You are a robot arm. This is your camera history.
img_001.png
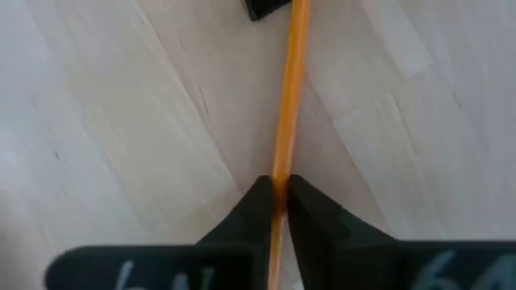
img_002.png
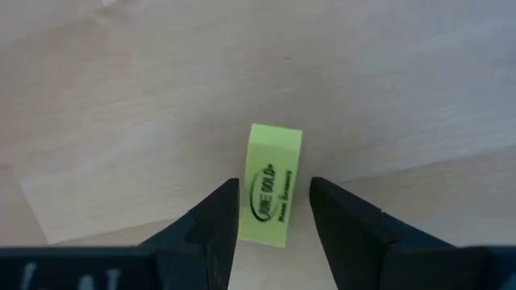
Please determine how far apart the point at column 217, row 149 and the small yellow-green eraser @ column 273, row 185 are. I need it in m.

0.027

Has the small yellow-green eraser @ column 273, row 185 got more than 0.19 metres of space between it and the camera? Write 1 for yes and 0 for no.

0

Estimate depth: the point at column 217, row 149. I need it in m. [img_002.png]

0.108

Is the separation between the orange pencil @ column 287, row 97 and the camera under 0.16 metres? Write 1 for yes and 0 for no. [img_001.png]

1

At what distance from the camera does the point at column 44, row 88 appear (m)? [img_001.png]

0.104

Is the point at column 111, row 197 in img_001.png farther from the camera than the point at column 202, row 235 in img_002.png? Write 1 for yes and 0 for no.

1

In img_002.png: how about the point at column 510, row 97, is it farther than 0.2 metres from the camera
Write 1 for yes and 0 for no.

0

